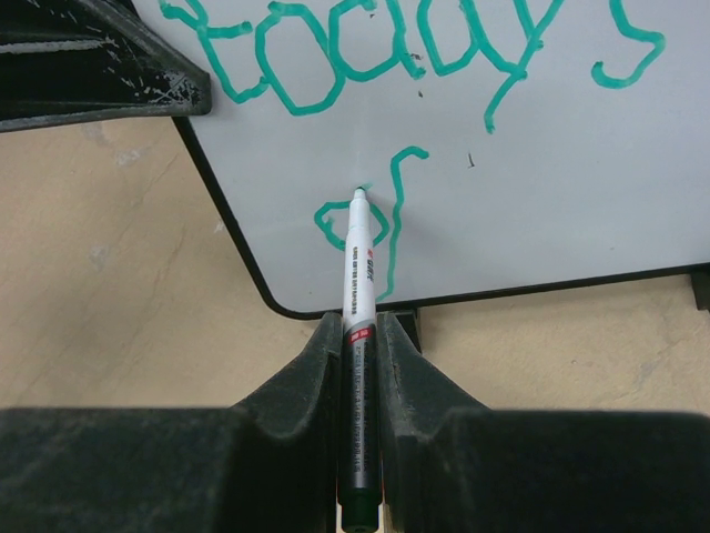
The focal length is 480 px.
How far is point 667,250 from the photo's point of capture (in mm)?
227

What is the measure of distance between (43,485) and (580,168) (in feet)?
0.69

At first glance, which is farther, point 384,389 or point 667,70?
point 667,70

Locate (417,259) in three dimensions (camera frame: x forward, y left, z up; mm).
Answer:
(235, -31, 3)

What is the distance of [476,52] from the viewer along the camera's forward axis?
16.6 centimetres

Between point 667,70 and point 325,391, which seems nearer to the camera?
point 325,391

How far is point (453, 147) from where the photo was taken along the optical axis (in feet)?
0.63

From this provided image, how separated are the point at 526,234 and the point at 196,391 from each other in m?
0.21

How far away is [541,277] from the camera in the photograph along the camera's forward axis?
243 millimetres

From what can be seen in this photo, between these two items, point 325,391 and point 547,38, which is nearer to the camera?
point 325,391

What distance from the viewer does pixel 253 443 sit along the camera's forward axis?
0.03 metres

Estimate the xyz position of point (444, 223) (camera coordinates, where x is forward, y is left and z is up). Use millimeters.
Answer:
(219, -41, 19)

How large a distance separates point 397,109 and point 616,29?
3.06 inches

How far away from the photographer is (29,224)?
332mm

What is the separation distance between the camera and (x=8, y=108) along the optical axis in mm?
159

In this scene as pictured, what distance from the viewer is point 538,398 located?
0.835 feet

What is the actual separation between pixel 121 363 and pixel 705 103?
1.073 feet

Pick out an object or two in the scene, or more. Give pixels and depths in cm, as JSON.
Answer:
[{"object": "whiteboard", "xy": [597, 179], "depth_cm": 20.2}]
